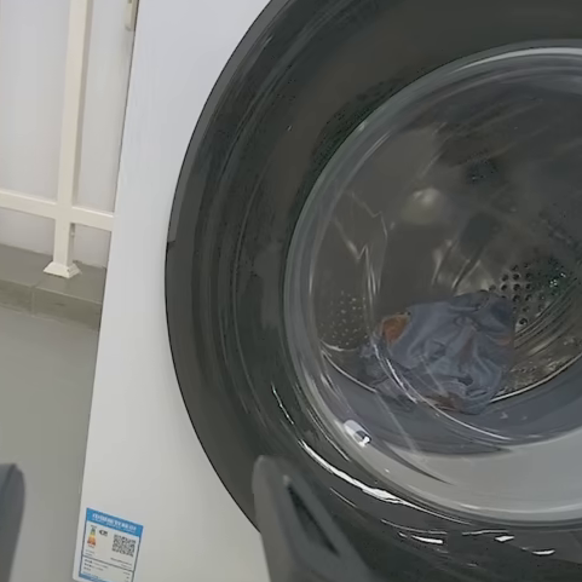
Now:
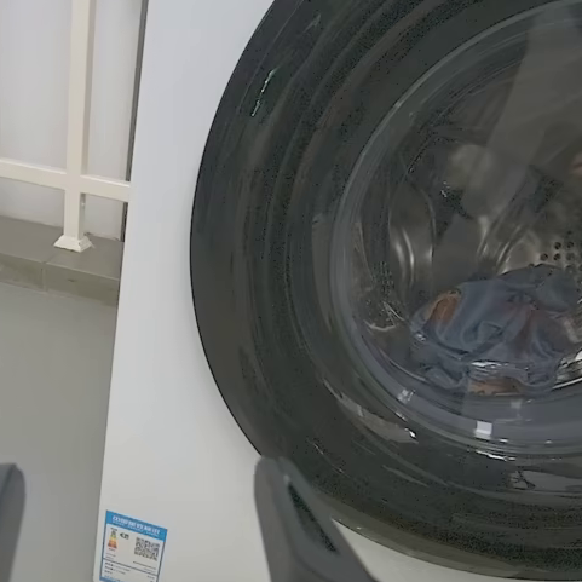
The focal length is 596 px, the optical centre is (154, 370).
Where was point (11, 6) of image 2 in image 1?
[10, 48]
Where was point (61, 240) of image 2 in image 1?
[50, 266]
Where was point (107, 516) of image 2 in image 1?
[87, 513]
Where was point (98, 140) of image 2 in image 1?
[88, 174]
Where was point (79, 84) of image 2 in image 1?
[71, 121]
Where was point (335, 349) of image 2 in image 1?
[295, 361]
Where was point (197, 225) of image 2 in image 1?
[174, 248]
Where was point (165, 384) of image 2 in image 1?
[143, 391]
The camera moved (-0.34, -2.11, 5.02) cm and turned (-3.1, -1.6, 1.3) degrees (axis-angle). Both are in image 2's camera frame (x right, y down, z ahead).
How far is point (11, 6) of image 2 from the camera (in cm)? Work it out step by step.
Same point in image 1: (10, 48)
Lens distortion: small
With the camera's turn undone = (10, 48) rotated by (3.1, 1.6, -1.3) degrees = (15, 11)
Disparity in y = 11 − 6 = 5 px, too small to triangulate
Estimated depth ≈ 102.3 cm
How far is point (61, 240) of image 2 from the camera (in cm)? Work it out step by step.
Same point in image 1: (50, 266)
Lens distortion: small
With the camera's turn undone = (50, 266) rotated by (3.1, 1.6, -1.3) degrees = (63, 235)
Disparity in y = 235 − 240 = -5 px, too small to triangulate
Estimated depth ≈ 125.4 cm
